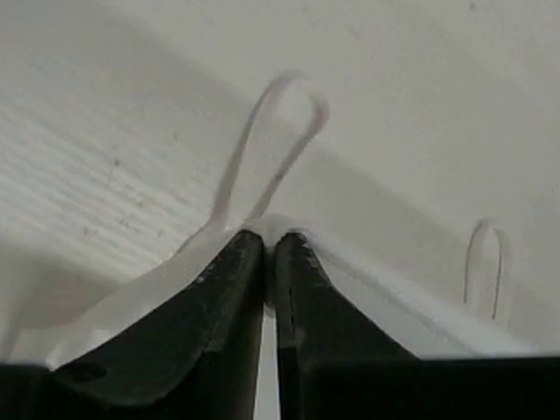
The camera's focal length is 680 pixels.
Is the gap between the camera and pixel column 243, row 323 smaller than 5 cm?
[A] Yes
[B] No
B
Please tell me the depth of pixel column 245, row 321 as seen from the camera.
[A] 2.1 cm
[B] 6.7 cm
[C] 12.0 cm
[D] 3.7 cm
C
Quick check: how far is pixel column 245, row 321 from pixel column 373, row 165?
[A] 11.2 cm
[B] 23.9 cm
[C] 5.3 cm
B
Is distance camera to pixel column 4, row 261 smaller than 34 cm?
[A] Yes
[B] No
A
